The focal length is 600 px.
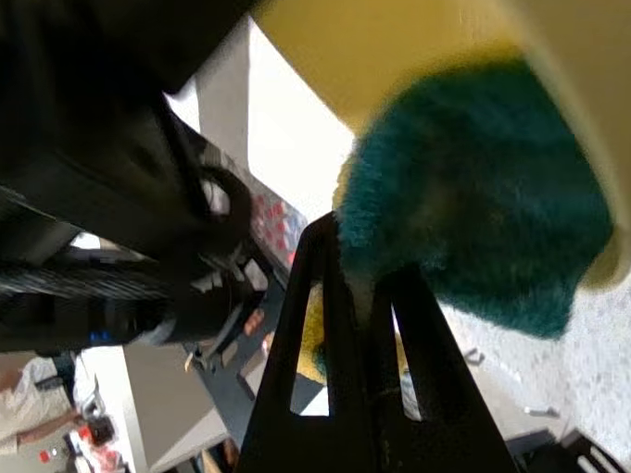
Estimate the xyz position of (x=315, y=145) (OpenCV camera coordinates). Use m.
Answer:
(-0.001, -0.056, 0.369)

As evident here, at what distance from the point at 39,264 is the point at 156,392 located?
1.446 metres

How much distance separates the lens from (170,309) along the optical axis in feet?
1.664

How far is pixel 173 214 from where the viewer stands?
0.137 metres

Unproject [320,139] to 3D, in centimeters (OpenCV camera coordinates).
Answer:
(0.2, -5.9, 36.4)

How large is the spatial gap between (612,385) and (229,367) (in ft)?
1.287

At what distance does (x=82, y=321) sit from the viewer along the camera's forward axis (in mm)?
434

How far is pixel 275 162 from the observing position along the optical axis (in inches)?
16.31

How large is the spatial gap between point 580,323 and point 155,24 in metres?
0.204

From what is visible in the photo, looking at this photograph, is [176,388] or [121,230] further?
[176,388]

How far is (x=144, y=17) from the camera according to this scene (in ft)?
0.460

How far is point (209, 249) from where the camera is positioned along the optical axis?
0.145m

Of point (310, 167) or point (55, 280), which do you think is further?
point (310, 167)

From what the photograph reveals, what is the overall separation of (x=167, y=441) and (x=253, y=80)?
1.392 metres

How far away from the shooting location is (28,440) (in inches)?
115.09

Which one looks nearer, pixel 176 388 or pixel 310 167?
pixel 310 167

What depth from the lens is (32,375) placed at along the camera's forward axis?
2905 millimetres

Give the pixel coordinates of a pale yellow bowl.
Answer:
(533, 11)
